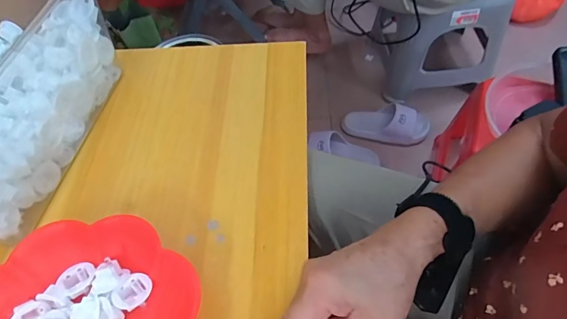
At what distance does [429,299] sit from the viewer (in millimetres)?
315

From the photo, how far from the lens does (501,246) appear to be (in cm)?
35.5

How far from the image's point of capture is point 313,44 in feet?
3.480

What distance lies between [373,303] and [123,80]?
40.8 centimetres

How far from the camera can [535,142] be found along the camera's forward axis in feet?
1.085

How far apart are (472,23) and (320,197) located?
722mm

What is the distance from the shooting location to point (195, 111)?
44.9 cm

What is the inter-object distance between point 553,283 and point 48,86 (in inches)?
19.38

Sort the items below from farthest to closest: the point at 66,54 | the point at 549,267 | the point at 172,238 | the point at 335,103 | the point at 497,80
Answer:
the point at 335,103, the point at 497,80, the point at 66,54, the point at 172,238, the point at 549,267

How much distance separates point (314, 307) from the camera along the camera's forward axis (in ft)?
0.811

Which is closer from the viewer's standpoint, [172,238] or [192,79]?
[172,238]

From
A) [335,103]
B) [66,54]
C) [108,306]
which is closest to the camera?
[108,306]

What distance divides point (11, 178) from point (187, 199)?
0.159m

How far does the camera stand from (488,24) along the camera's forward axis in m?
0.895

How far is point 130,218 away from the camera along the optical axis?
33.3 cm

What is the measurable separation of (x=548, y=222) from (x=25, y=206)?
44.5 cm

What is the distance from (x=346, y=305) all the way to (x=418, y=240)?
71mm

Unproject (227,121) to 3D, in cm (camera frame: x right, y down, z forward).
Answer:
(-6.6, -4.5, 44.2)

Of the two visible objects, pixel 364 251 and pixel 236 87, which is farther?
pixel 236 87

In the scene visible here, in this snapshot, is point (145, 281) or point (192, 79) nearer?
point (145, 281)

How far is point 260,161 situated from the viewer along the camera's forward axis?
406 mm

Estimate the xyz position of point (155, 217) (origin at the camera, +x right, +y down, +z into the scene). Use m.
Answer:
(-0.130, 0.059, 0.379)

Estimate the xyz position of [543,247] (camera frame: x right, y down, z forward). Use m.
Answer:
(0.169, 0.057, 0.243)
